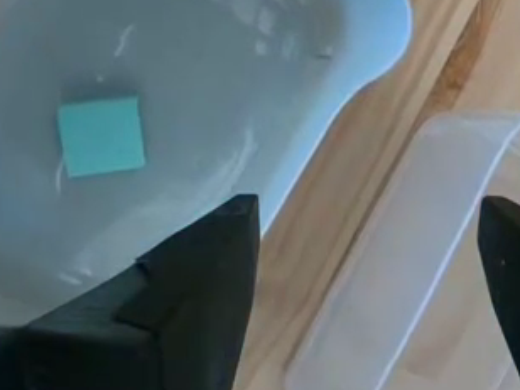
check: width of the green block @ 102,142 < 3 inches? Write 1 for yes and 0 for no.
1
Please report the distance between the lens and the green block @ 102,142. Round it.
9 inches
